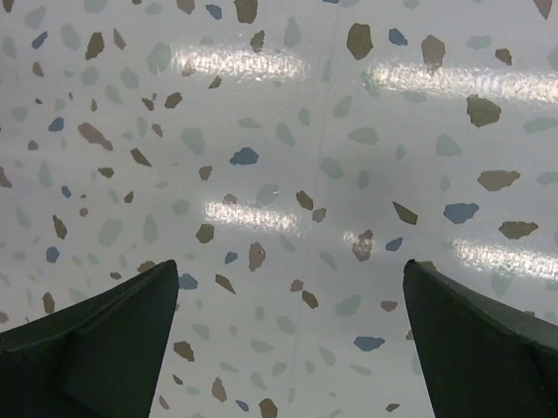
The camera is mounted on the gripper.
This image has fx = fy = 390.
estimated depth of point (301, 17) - 22.7 cm
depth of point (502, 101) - 20.4 cm
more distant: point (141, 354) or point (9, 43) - point (9, 43)
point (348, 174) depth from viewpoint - 23.6 cm
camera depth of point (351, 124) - 23.0 cm
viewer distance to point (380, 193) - 23.2 cm
